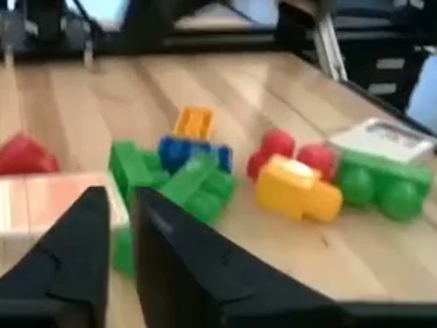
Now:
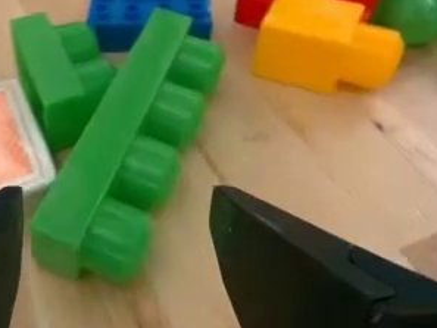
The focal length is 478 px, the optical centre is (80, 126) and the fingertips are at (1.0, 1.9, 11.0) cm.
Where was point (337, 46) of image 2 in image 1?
[302, 189]
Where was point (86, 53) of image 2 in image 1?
[154, 166]
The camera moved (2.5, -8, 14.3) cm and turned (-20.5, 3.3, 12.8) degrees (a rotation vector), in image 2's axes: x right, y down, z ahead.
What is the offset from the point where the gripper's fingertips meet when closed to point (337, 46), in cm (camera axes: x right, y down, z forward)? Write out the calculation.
Same point in image 1: (302, 189)
Lens distortion: small
With the camera's turn undone = (302, 189) rotated by (20.5, -3.3, -12.8) degrees = (266, -31)
Disparity in y = -31 - 46 = -77 px
Pixels from centre = -31 - 126 = -157 px
Depth = (focal length * move down - pixels from centre * move ahead) / disparity = (478 * (-8) - (-157) * 14.3) / (-77) = (-3824 - (-2245.1)) / (-77) = -1578.9 / (-77) = 20.5 cm
Right of the camera ~ 11.2 cm
Down from the camera ~ -3.5 cm
Offset = (right, down, depth) - fingertips = (11.2, -3.5, 20.5) - (1.0, 1.9, 11.0) = (10.2, -5.4, 9.5) cm
If I closed now, would that point be between the fingertips? no
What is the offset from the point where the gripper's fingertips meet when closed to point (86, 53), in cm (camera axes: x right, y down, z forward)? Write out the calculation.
Same point in image 1: (154, 166)
Lens distortion: small
With the camera's turn undone = (154, 166) rotated by (20.5, -3.3, -12.8) degrees = (116, -22)
Disparity in y = -22 - 53 = -75 px
Pixels from centre = -22 - 126 = -148 px
Depth = (focal length * move down - pixels from centre * move ahead) / disparity = (478 * (-8) - (-148) * 14.3) / (-75) = (-3824 - (-2116.4)) / (-75) = -1707.6 / (-75) = 22.8 cm
Right of the camera = (x - centre x) * depth / focal length = (86 - 80) * 22.8 / 478 = 0.3 cm
Down from the camera = (y - centre y) * depth / focal length = (53 - 126) * 22.8 / 478 = -3.5 cm
Offset = (right, down, depth) - fingertips = (0.3, -3.5, 22.8) - (1.0, 1.9, 11.0) = (-0.7, -5.4, 11.8) cm
If I closed now, would that point be between the fingertips? no
